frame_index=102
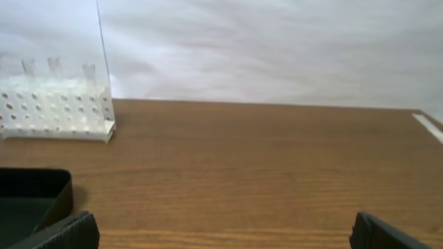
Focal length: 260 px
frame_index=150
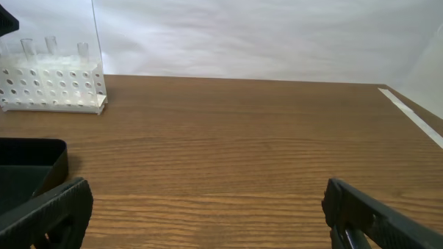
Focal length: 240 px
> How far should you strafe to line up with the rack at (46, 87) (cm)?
Roughly 30.8 cm left for the rack at (46, 87).
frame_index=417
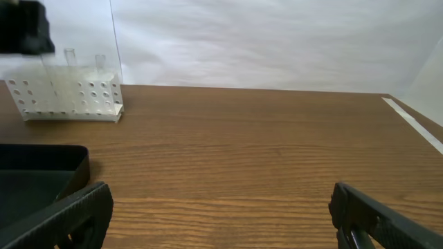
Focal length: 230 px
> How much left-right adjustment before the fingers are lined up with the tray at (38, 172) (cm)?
27.4 cm left, approximately.
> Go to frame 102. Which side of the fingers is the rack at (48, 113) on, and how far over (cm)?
Best guess: 30.9 cm left.
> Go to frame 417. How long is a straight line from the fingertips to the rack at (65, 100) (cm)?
roughly 44.9 cm
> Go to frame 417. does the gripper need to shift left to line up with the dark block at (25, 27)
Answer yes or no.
yes
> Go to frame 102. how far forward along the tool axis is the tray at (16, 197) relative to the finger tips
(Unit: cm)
Close to 15.2 cm.
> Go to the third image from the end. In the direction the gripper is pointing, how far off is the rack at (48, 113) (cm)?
Looks like 29.9 cm.
